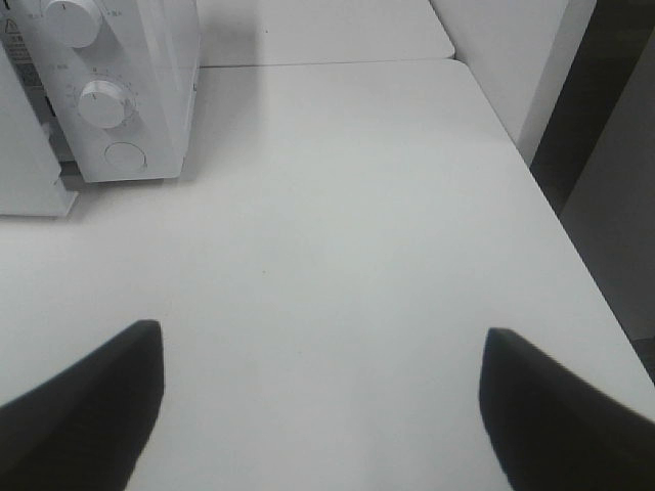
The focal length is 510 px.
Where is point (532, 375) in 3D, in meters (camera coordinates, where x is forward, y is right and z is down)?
(0.098, 0.039, 0.028)

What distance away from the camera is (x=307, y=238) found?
46.6 centimetres

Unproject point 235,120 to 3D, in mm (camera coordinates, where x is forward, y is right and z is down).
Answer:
(595, -107, -124)

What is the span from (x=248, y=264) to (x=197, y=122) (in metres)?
0.226

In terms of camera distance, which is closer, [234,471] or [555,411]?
[555,411]

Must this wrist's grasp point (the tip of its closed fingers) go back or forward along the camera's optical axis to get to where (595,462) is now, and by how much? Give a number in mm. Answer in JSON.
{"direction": "back", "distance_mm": 42}

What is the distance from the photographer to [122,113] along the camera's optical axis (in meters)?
0.430

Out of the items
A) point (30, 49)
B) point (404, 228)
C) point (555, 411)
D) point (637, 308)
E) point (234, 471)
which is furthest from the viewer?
point (637, 308)

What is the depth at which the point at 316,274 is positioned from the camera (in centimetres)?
43.7

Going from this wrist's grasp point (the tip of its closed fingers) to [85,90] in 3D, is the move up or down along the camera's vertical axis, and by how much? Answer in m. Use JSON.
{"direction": "up", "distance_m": 0.143}

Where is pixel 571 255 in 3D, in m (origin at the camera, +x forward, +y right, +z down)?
(0.459, 0.216, 0.025)

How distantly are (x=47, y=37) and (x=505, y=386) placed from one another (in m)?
0.421

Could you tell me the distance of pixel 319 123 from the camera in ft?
1.952

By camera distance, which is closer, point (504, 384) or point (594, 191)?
point (504, 384)

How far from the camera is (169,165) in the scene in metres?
0.494

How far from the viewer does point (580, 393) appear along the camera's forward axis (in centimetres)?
9.0

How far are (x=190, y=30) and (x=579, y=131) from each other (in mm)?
903

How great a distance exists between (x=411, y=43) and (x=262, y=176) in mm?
344

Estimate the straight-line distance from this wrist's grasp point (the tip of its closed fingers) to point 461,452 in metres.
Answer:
0.258

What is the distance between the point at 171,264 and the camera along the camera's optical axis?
17.51 inches

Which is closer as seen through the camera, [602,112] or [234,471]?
[234,471]

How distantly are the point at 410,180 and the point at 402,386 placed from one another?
229mm

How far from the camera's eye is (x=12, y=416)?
75 millimetres

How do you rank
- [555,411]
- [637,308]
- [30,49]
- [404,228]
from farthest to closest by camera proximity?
[637,308]
[404,228]
[30,49]
[555,411]

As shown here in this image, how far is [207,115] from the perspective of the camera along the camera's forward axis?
1.969 feet

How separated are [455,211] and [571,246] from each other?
0.106 meters

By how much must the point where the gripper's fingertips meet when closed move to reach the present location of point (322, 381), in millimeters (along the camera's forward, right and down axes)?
(249, -4, 80)
